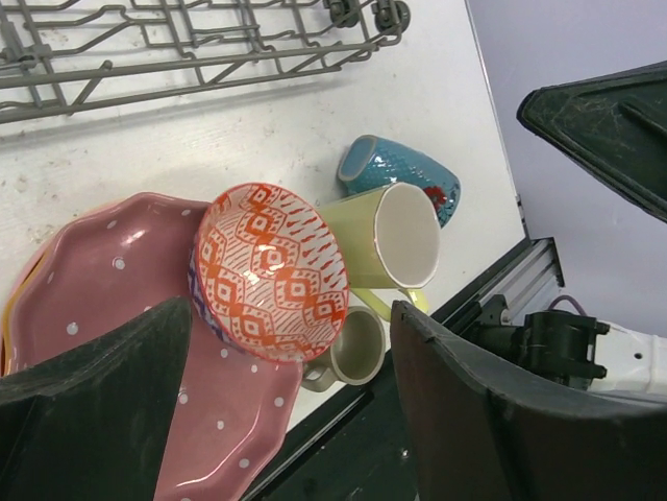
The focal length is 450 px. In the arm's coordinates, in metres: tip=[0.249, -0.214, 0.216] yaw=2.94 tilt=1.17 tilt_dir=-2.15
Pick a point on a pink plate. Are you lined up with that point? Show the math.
Pink plate: at (113, 270)
Going straight down, the gripper lands at: (99, 313)
Gap right in the image ≈ -0.009 m (measured parallel to the ground, though from here the point appears right of the landing spot)
Gap up in the image ≈ 0.025 m
Image right, in the arm's axes = (cos(yaw), sin(yaw)) = (cos(2.94), sin(2.94)) = (-0.980, 0.200)
Image up, in the arm's axes = (-sin(yaw), cos(yaw)) = (-0.200, -0.980)
Move = gap right * image right + gap up * image up = -0.009 * (-0.980, 0.200) + 0.025 * (-0.200, -0.980) = (0.004, -0.026) m
Target = tip + move = (0.249, -0.214) + (0.004, -0.026) = (0.253, -0.240) m
Length of the move = sqrt(0.004^2 + (-0.026)^2) = 0.026 m
Lined up (within 0.02 m)? 0.026 >= 0.02, so no
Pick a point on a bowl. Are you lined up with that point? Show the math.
Bowl: at (266, 271)
Going straight down, the gripper lands at: (99, 313)
Gap right in the image ≈ 0.098 m
Gap up in the image ≈ 0.031 m
Image right, in the arm's axes = (cos(yaw), sin(yaw)) = (cos(2.94), sin(2.94)) = (-0.980, 0.200)
Image up, in the arm's axes = (-sin(yaw), cos(yaw)) = (-0.200, -0.980)
Move = gap right * image right + gap up * image up = 0.098 * (-0.980, 0.200) + 0.031 * (-0.200, -0.980) = (-0.102, -0.011) m
Target = tip + move = (0.249, -0.214) + (-0.102, -0.011) = (0.147, -0.225) m
Length of the move = sqrt((-0.102)^2 + (-0.011)^2) = 0.103 m
Lined up (within 0.02 m)? 0.103 >= 0.02, so no
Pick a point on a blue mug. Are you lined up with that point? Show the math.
Blue mug: at (379, 162)
Going straight down, the gripper lands at: (99, 313)
Gap right in the image ≈ 0.216 m
Gap up in the image ≈ 0.140 m
Image right, in the arm's axes = (cos(yaw), sin(yaw)) = (cos(2.94), sin(2.94)) = (-0.980, 0.200)
Image up, in the arm's axes = (-sin(yaw), cos(yaw)) = (-0.200, -0.980)
Move = gap right * image right + gap up * image up = 0.216 * (-0.980, 0.200) + 0.140 * (-0.200, -0.980) = (-0.240, -0.094) m
Target = tip + move = (0.249, -0.214) + (-0.240, -0.094) = (0.009, -0.308) m
Length of the move = sqrt((-0.240)^2 + (-0.094)^2) = 0.258 m
Lined up (within 0.02 m)? 0.258 >= 0.02, so no
